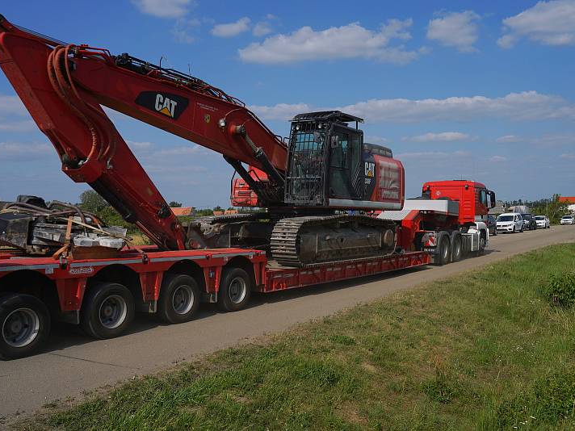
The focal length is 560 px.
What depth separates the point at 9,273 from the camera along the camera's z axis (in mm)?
7107

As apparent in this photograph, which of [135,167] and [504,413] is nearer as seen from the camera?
[504,413]

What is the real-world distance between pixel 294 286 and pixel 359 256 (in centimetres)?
314

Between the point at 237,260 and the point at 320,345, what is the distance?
3.64 metres

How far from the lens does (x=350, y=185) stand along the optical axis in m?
14.1

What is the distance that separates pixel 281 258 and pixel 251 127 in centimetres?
292

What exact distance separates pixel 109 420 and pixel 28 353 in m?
2.92

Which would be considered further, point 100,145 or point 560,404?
point 100,145

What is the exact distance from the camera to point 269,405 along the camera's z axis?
5.69 m

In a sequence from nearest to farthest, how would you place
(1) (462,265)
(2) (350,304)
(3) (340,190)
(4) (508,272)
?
(2) (350,304)
(3) (340,190)
(4) (508,272)
(1) (462,265)

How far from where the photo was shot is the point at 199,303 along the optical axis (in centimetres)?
1120

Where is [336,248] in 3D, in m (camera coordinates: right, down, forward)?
(1.19, 0.80, 13.56)

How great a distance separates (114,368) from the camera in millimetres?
6864

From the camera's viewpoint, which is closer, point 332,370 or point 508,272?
point 332,370

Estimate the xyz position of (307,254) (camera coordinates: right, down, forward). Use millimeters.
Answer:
(448, 887, 12576)

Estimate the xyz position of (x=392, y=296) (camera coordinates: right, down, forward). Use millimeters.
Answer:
(2256, 1737, 11870)

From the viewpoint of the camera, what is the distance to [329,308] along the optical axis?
1114 cm

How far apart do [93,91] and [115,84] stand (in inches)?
17.9

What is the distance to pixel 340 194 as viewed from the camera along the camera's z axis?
13680 millimetres

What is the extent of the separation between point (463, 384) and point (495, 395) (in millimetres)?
427

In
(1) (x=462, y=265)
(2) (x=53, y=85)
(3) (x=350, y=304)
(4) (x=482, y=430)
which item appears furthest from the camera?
(1) (x=462, y=265)

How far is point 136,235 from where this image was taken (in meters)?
25.3

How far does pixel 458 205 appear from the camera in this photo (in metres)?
21.8
